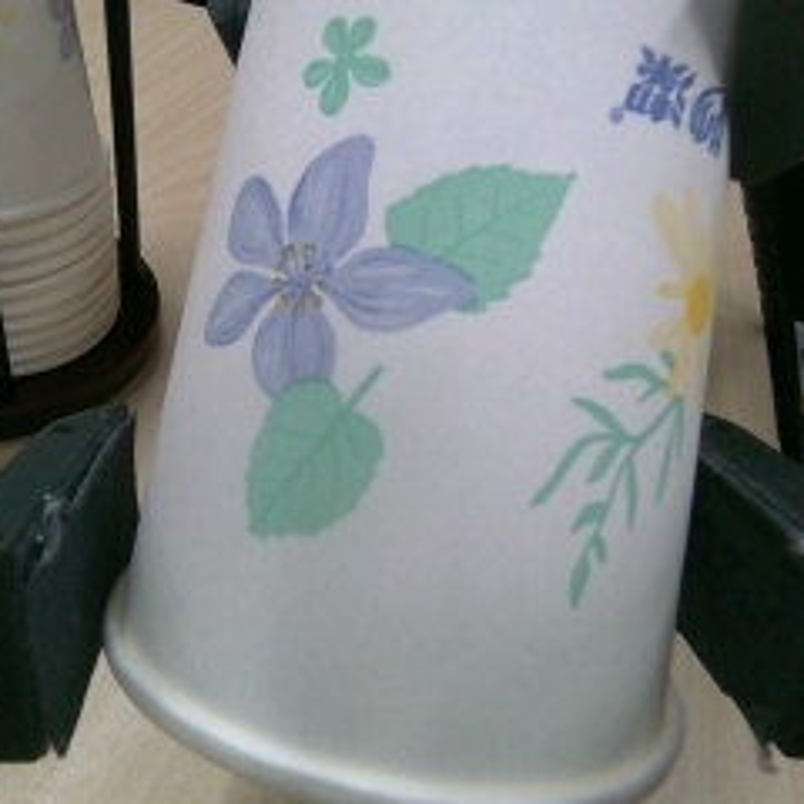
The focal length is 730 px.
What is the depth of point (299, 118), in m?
0.061
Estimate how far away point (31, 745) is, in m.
0.067
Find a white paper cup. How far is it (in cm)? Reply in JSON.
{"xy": [393, 611], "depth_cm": 5.4}
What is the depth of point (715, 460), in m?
0.073
